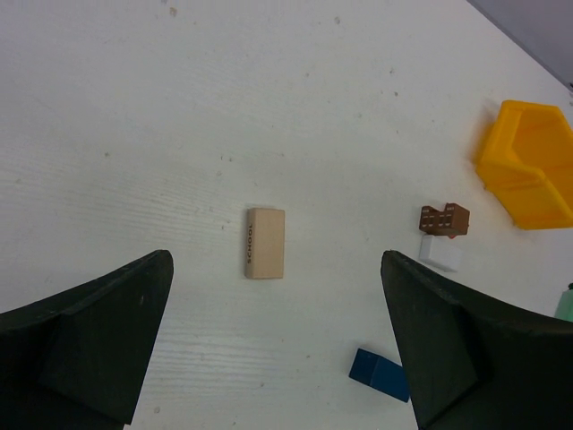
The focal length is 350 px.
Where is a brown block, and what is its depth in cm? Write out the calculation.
Pixel: (265, 223)
Edge pixels: (264, 278), (266, 209)
Apparent size = sqrt((266 - 264)^2 + (278 - 209)^2) = 69 px
Physical size ≈ 5.8 cm
Depth = focal length * physical size / apparent size = 350 * 5.8 / 69 = 29.4 cm
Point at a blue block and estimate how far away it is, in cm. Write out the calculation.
Pixel: (377, 372)
Edge pixels: (377, 389), (389, 361)
Apparent size = sqrt((389 - 377)^2 + (389 - 361)^2) = 30 px
Physical size ≈ 2.8 cm
Depth = focal length * physical size / apparent size = 350 * 2.8 / 30 = 32.7 cm
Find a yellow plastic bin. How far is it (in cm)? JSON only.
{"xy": [514, 165], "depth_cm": 43.7}
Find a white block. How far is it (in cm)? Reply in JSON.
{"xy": [439, 253], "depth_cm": 41.5}
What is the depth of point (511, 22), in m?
0.575
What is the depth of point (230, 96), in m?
0.304
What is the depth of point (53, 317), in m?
0.077
